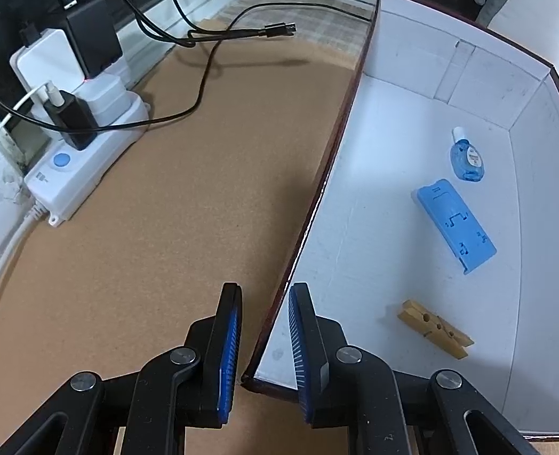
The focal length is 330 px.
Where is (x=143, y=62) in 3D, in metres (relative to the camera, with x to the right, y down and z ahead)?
(-0.148, -0.178, 0.303)

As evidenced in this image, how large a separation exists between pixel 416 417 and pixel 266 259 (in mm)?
160

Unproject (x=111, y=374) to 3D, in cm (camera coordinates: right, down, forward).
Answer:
(-10.7, 9.7, 17.7)

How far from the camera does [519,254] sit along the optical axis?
229mm

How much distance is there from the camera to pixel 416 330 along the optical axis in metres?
0.200

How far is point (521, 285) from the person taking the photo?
21.7cm

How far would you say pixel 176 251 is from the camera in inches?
8.63

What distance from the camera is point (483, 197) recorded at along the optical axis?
25.2 cm

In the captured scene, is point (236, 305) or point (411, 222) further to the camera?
point (411, 222)

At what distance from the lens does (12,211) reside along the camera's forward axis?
20.2 centimetres

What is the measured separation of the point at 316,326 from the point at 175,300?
136mm

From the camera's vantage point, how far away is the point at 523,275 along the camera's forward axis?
219mm

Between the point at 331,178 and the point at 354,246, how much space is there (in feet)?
0.189

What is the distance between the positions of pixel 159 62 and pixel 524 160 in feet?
1.302

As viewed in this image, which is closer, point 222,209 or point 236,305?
point 236,305

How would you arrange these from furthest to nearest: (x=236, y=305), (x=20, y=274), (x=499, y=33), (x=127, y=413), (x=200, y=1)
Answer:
1. (x=200, y=1)
2. (x=499, y=33)
3. (x=20, y=274)
4. (x=236, y=305)
5. (x=127, y=413)

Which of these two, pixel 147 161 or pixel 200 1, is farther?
pixel 200 1

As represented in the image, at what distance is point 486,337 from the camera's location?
0.198m

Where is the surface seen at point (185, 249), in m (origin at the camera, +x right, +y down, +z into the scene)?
(-0.064, 0.015, 0.220)

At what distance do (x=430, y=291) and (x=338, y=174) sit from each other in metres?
0.113

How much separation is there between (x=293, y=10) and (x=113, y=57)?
0.887 ft

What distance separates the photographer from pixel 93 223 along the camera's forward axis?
223mm

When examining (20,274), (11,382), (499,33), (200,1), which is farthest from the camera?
(200,1)
